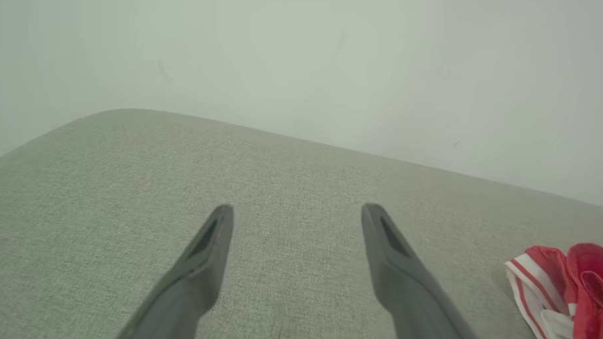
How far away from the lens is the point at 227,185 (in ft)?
1.054

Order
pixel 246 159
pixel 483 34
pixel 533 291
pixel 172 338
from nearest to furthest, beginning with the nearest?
pixel 172 338, pixel 533 291, pixel 246 159, pixel 483 34

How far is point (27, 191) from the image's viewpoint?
0.900ft

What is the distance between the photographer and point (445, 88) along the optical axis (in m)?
0.611

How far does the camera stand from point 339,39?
1.931 ft

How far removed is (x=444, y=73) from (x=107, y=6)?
0.617m

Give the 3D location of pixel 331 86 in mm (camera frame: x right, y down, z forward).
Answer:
(57, -155, 622)

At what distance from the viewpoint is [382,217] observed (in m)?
0.097

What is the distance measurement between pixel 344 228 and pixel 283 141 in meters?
0.207

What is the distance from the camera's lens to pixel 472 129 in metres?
0.637

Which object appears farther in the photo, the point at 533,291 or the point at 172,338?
the point at 533,291

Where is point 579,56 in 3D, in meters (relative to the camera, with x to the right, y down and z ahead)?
(0.486, -0.198, 0.570)

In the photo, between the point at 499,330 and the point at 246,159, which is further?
the point at 246,159

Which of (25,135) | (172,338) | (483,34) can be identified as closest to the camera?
(172,338)

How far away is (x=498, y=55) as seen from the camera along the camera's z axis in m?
0.580

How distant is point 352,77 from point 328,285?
46.6cm

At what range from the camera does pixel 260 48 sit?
60.3 centimetres

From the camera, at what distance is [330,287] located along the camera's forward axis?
0.229m

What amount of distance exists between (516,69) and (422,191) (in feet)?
1.216

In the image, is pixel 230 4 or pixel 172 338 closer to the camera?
pixel 172 338

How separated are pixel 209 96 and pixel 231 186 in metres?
0.379

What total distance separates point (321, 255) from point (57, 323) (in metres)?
0.182

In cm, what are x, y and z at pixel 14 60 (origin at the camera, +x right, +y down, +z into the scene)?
(-57.3, -22.0, 62.7)
